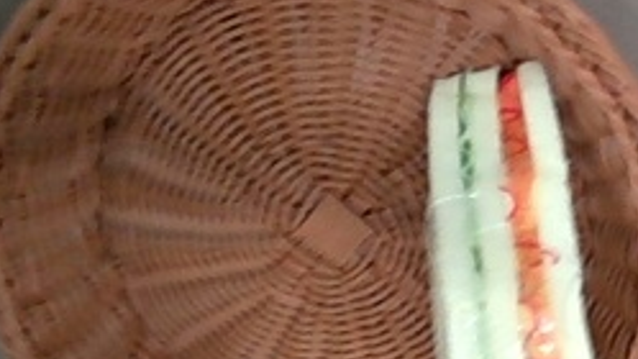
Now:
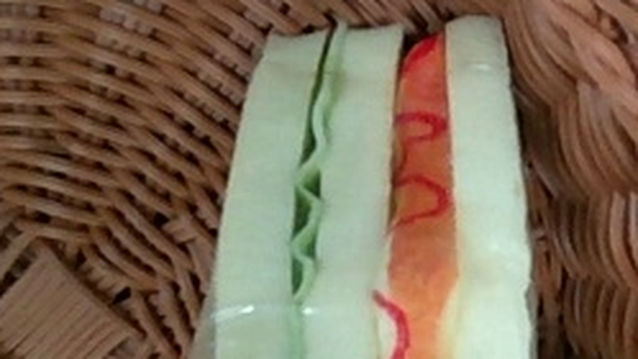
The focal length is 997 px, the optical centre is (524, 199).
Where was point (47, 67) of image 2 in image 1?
[327, 104]
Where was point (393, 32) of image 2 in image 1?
[492, 72]
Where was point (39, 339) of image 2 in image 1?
[325, 240]
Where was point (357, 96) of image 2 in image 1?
[480, 103]
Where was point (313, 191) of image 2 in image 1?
[467, 147]
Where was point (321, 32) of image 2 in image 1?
[458, 74]
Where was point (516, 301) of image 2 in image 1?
[561, 184]
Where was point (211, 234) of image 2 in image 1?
[408, 178]
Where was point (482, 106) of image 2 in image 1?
[538, 102]
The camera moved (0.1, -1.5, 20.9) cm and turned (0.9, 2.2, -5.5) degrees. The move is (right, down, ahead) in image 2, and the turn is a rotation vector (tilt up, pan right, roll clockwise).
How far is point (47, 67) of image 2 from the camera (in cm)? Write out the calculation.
In image 1: (327, 104)
Lens distortion: small
Corrected for the turn = (327, 104) rotated by (-0.9, -2.2, 5.5) degrees = (297, 99)
Shift in x = 297 - 47 = 250 px
Pixels from centre = 297 - 524 = -227 px
Depth = (focal length × move right - pixels from centre × move ahead) / shift = (997 × 0.1 - (-227) × 20.9) / 250 = (99.7 - (-4744.3)) / 250 = 4844 / 250 = 19.4 cm
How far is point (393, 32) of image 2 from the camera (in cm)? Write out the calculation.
In image 1: (492, 72)
Lens distortion: small
Corrected for the turn = (492, 72) rotated by (-0.9, -2.2, 5.5) degrees = (465, 83)
Shift in x = 465 - 393 = 72 px
Pixels from centre = 465 - 524 = -59 px
Depth = (focal length × move right - pixels from centre × move ahead) / shift = (997 × 0.1 - (-59) × 20.9) / 72 = (99.7 - (-1233.1)) / 72 = 1332.8 / 72 = 18.5 cm
